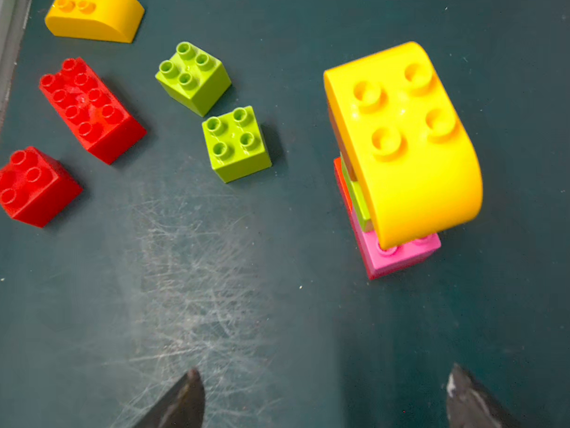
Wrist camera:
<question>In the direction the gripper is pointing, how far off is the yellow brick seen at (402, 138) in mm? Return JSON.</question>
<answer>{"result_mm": 32}</answer>
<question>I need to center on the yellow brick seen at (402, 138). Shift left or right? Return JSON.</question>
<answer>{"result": "right"}</answer>
